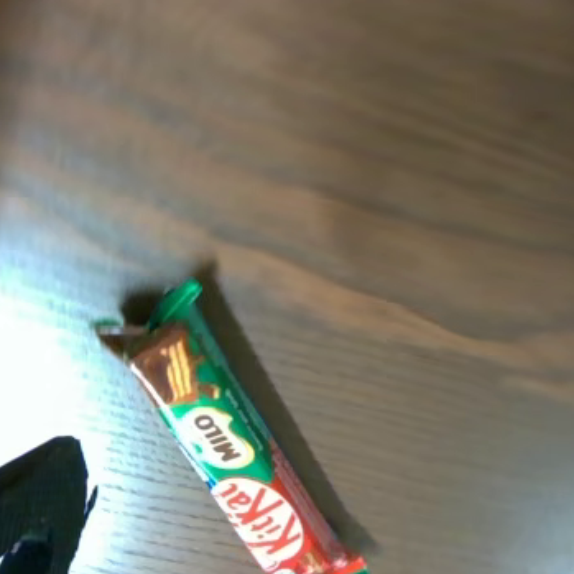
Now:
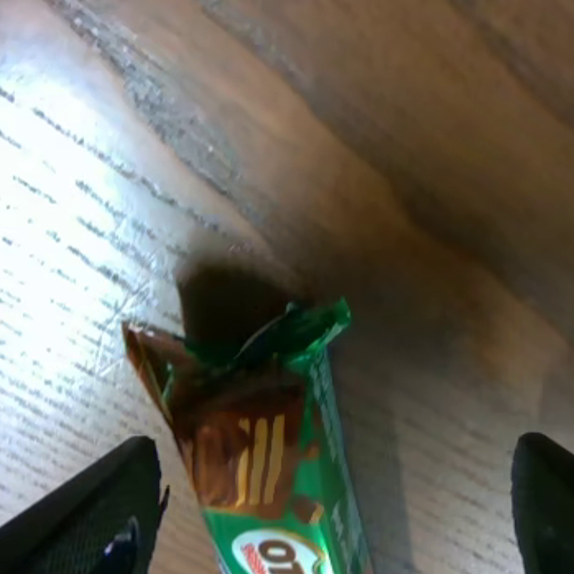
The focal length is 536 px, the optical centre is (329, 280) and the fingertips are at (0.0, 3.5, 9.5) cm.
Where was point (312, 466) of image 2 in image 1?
[204, 365]
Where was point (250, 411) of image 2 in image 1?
[165, 344]
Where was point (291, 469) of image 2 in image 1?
[193, 369]
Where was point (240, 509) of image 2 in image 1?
[177, 400]
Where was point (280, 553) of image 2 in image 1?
[206, 422]
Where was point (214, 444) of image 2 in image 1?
[153, 367]
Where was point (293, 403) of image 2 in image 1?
[184, 334]
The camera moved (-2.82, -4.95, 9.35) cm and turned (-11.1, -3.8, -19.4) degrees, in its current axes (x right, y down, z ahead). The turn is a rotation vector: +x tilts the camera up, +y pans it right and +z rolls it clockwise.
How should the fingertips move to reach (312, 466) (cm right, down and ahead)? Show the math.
In image 1: (204, 365)
Lens distortion: small
Corrected for the turn = (204, 365) rotated by (11.1, 3.8, 19.4) degrees = (238, 222)
Disparity in y = 222 - 466 = -244 px
Pixels from centre = 222 - 280 = -58 px
Depth = (focal length · move down - pixels from centre · move ahead) / disparity = (536 · (-4.95) - (-58) · 9.35) / (-244) = (-2653.2 - (-542.3)) / (-244) = -2110.9 / (-244) = 8.7 cm
Right of the camera = (x - centre x) · depth / focal length = (312 - 329) · 8.7 / 536 = -0.3 cm
Down from the camera = (y - centre y) · depth / focal length = (466 - 280) · 8.7 / 536 = 3.0 cm
From the fingertips = (right, down, depth) - fingertips = (-0.3, 3.0, 8.7) - (0.0, 3.5, 9.5) = (-0.3, -0.5, -0.8) cm
Would the fingertips close on that exact spot? yes
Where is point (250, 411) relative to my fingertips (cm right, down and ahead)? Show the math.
In image 1: (165, 344)
Lens distortion: small
Corrected for the turn = (165, 344) rotated by (11.1, 3.8, 19.4) degrees = (207, 190)
Disparity in y = 190 - 411 = -221 px
Pixels from centre = 190 - 280 = -90 px
Depth = (focal length · move down - pixels from centre · move ahead) / disparity = (536 · (-4.95) - (-90) · 9.35) / (-221) = (-2653.2 - (-841.5)) / (-221) = -1811.7 / (-221) = 8.2 cm
Right of the camera = (x - centre x) · depth / focal length = (250 - 329) · 8.2 / 536 = -1.2 cm
Down from the camera = (y - centre y) · depth / focal length = (411 - 280) · 8.2 / 536 = 2.0 cm
From the fingertips = (right, down, depth) - fingertips = (-1.2, 2.0, 8.2) - (0.0, 3.5, 9.5) = (-1.2, -1.5, -1.3) cm
Would the fingertips close on that exact spot? no
